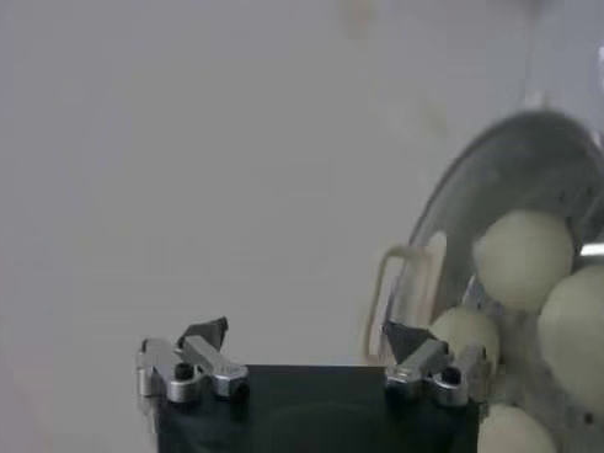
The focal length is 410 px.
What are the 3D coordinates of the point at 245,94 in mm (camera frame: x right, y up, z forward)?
(-97, 225, 686)

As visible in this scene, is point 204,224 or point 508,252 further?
point 204,224

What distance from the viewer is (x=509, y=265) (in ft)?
0.948

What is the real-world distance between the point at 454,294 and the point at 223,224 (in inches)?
14.82

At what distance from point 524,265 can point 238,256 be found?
0.431 metres

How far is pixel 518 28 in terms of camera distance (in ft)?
2.477

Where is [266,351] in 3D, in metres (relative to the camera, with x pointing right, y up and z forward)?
(-0.054, -0.186, 0.601)

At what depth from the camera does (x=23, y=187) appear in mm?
627

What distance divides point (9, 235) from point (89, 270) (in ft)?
0.453

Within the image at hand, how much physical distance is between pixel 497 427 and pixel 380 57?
2.045 feet

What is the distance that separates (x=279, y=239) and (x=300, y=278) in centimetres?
7.0

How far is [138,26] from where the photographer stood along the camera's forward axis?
2.290 ft

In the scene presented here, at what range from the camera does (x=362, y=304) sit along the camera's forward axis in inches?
24.74

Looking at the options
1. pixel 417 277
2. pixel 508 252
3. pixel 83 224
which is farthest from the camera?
pixel 83 224

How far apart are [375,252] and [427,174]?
6.43 inches

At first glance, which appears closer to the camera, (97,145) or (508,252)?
(508,252)

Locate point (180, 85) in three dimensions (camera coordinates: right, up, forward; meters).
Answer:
(-0.207, 0.239, 0.681)

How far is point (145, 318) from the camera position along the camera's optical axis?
60.0 cm

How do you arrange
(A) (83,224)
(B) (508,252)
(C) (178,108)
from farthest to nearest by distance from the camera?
(C) (178,108) > (A) (83,224) > (B) (508,252)

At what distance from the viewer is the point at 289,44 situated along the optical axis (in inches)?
28.06

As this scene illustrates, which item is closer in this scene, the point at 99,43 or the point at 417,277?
the point at 417,277

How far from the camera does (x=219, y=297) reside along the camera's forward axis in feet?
2.012

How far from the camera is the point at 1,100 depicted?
651mm
